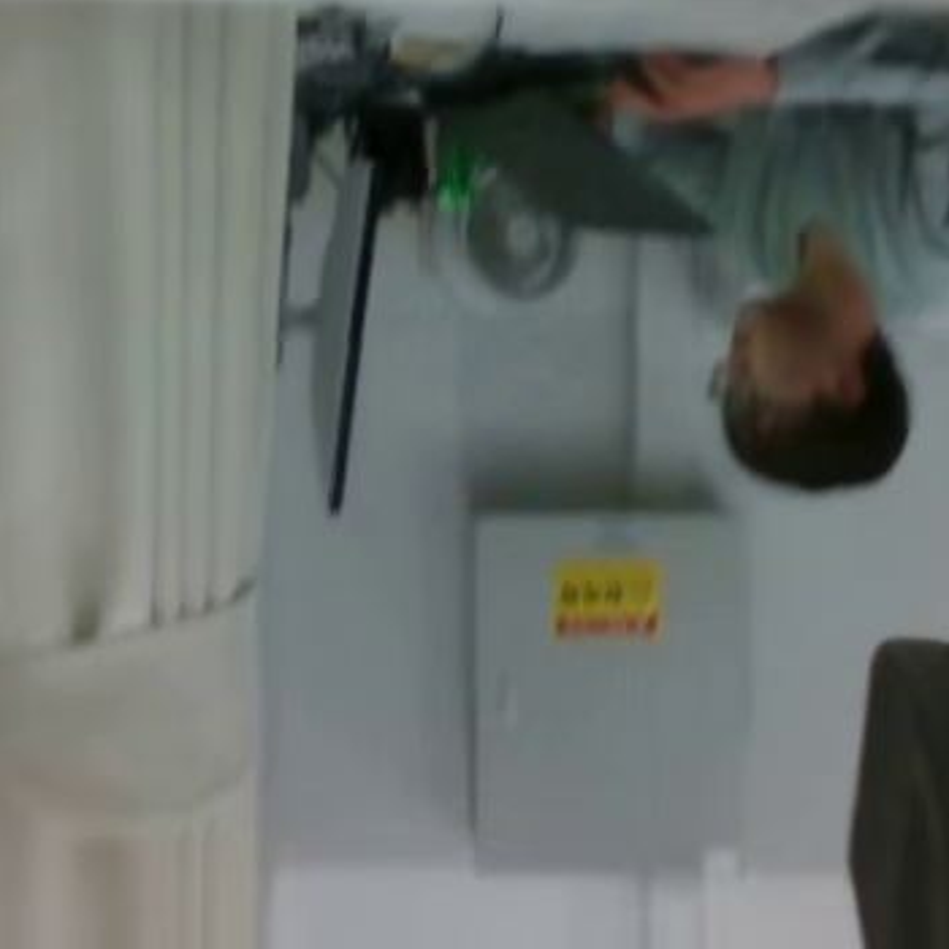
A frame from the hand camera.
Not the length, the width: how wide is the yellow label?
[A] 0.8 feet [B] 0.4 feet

[A] 0.8 feet

